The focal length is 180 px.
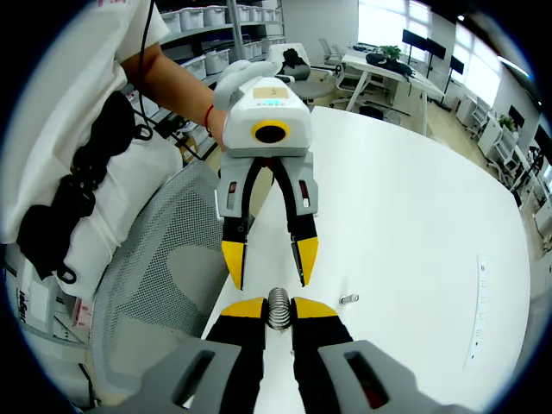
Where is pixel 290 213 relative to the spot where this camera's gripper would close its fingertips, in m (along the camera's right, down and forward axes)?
(0.007, -0.062, 0.053)

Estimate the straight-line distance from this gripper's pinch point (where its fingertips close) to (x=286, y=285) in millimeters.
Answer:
171

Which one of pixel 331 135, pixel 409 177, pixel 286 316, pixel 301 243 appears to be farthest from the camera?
pixel 331 135

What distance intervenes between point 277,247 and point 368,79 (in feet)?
6.945

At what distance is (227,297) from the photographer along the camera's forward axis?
11.09 inches

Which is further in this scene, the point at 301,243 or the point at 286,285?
the point at 286,285

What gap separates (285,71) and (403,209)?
186.8 cm

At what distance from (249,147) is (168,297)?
287 millimetres

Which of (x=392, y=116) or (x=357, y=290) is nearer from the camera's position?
(x=357, y=290)

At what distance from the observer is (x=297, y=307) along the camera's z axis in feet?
0.304

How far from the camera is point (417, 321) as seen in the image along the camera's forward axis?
0.709 feet

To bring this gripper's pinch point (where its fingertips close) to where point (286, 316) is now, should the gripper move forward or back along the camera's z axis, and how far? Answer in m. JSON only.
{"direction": "back", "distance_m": 0.031}

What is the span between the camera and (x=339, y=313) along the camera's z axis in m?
0.253

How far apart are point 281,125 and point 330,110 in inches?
23.04

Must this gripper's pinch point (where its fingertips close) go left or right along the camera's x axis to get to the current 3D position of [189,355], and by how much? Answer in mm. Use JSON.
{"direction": "left", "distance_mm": 36}

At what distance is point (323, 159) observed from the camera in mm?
435

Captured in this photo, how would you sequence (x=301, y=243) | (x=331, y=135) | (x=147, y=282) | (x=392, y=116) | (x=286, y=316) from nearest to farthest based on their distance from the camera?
(x=286, y=316)
(x=301, y=243)
(x=147, y=282)
(x=331, y=135)
(x=392, y=116)

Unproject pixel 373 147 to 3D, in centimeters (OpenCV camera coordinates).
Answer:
(27.5, -19.4, 45.3)

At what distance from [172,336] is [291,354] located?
214 millimetres

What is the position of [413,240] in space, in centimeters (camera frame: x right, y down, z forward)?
(27.9, 5.5, 30.1)

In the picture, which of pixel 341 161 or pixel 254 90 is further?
pixel 341 161

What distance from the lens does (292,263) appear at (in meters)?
0.307

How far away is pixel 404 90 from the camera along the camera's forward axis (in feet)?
5.360

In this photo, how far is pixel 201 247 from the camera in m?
0.309

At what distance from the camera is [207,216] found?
30.9 centimetres

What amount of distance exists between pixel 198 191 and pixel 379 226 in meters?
0.344

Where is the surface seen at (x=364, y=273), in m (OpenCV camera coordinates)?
(0.149, 0.105, 0.282)
